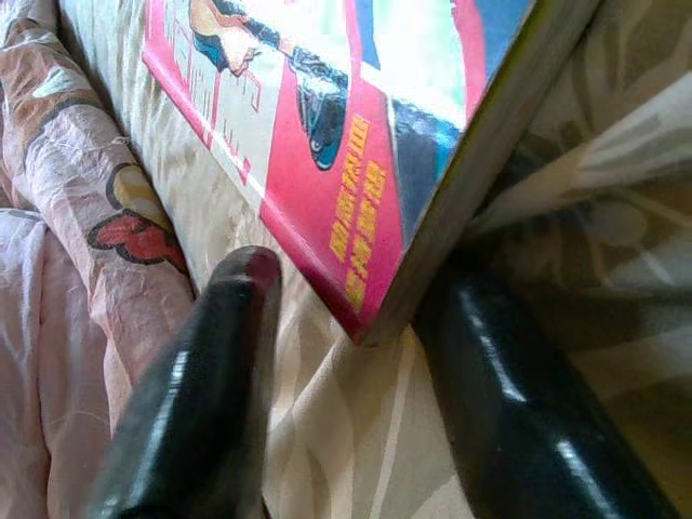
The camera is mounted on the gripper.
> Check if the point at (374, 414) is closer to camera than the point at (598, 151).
no
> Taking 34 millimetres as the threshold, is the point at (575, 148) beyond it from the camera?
yes
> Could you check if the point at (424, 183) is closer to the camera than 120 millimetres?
yes
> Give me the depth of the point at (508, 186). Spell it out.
seventy-seven millimetres
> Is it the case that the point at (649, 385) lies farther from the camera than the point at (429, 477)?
no
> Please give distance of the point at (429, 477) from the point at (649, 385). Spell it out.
fifty millimetres
